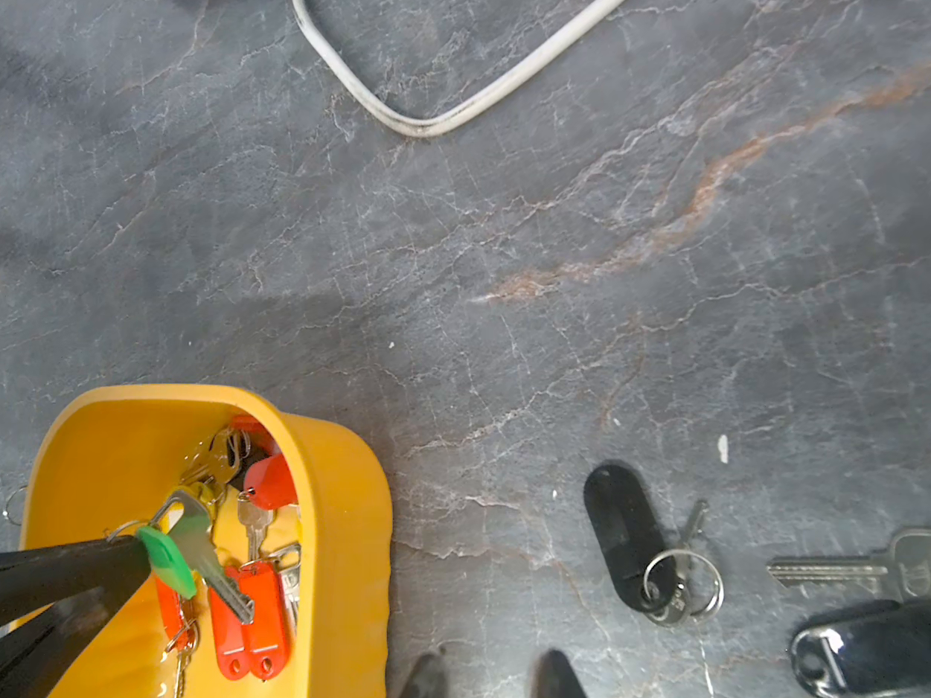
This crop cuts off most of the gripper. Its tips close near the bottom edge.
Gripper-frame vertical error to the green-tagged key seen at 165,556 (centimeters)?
Down 6 centimeters
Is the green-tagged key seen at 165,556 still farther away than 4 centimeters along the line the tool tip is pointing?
Yes
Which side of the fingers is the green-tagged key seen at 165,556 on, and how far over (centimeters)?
Left 13 centimeters
